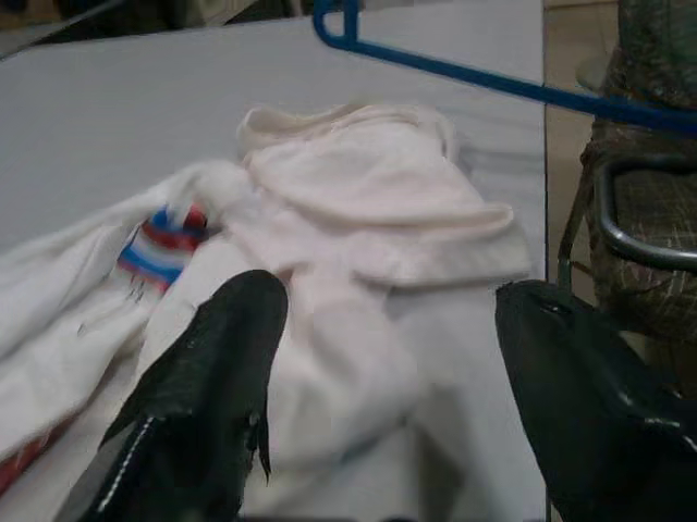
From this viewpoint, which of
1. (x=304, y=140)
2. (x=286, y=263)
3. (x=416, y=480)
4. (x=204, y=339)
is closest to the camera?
(x=204, y=339)

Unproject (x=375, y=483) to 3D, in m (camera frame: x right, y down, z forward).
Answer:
(0.007, 0.061, 0.123)

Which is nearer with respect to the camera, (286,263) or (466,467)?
(466,467)

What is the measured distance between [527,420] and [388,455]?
0.051m

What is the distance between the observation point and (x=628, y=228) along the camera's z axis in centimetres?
58.7

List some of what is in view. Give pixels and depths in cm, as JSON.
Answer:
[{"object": "white cloth", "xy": [361, 228], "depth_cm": 17.8}]

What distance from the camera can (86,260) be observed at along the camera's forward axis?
180 mm

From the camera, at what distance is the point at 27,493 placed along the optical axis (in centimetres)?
14.1

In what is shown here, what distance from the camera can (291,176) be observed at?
19.8 cm

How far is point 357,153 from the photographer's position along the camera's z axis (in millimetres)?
205

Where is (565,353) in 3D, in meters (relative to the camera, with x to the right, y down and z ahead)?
(0.035, 0.015, 0.072)

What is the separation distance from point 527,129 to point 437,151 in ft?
0.238

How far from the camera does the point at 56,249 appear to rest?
19.9 centimetres

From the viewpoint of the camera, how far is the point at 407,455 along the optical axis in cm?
12.7

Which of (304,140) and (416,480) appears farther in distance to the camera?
(304,140)

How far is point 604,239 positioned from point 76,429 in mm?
615

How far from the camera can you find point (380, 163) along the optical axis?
0.200 metres
